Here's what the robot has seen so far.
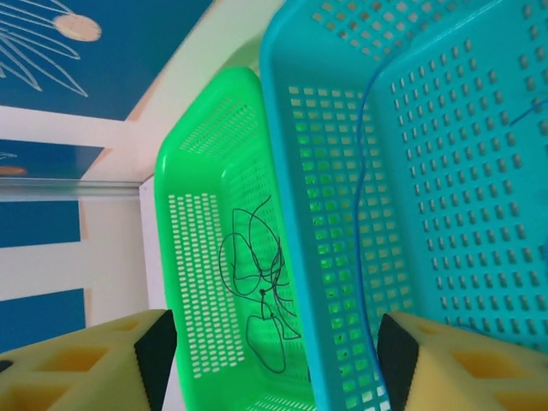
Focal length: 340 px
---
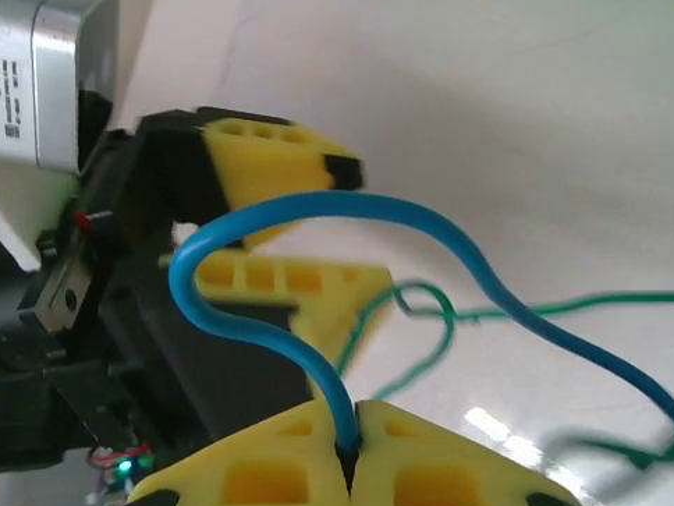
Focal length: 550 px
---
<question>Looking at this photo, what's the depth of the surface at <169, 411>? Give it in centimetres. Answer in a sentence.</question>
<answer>The estimated depth of the surface at <169, 411> from the camera is 16.4 centimetres.</answer>
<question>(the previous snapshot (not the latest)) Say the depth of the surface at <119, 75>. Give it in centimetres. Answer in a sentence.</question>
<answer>The surface at <119, 75> sits 36.9 centimetres from the camera.</answer>
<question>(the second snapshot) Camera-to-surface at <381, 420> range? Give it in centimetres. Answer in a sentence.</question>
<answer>The surface at <381, 420> has a depth from the camera of 8.4 centimetres.</answer>
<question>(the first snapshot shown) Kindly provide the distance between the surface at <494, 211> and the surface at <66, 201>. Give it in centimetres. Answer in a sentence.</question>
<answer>A string stretched from the surface at <494, 211> to the surface at <66, 201> would measure 84.4 centimetres.</answer>
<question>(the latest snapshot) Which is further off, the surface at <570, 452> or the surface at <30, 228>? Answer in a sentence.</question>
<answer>Of the surface at <570, 452> and the surface at <30, 228>, the camera is farther from the surface at <570, 452>.</answer>
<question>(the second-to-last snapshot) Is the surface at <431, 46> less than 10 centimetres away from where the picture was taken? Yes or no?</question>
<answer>No</answer>
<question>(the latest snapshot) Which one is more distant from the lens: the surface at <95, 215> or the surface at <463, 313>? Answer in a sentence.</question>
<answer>Between the surface at <95, 215> and the surface at <463, 313>, the greater distance from the camera belongs to the surface at <463, 313>.</answer>
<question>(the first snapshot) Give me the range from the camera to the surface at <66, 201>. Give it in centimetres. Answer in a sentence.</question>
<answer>The surface at <66, 201> sits 78.4 centimetres from the camera.</answer>
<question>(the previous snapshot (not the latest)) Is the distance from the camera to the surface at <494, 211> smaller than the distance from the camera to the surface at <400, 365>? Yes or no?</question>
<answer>No</answer>
